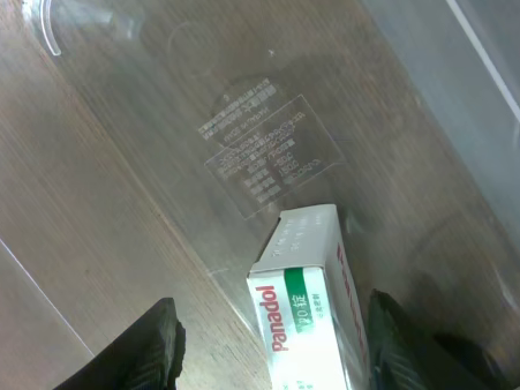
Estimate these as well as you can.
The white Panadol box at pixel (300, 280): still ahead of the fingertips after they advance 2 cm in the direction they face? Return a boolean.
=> false
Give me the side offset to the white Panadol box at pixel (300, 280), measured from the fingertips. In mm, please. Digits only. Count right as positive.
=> 12
